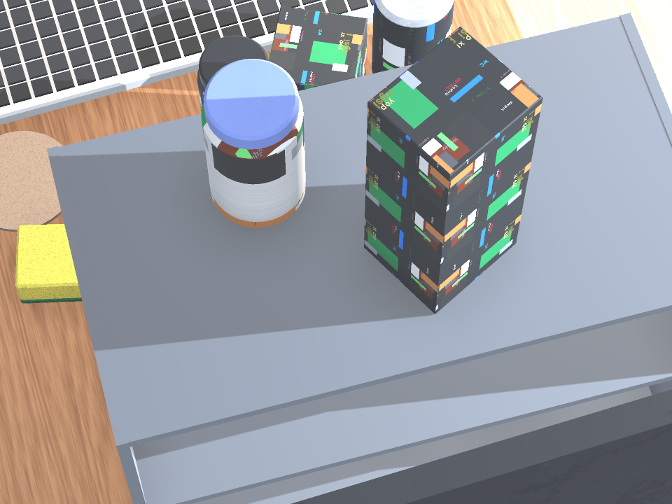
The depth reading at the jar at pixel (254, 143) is one hundred seventeen centimetres.
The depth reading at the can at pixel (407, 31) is one hundred fifty-three centimetres.
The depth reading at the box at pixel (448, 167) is one hundred seven centimetres.
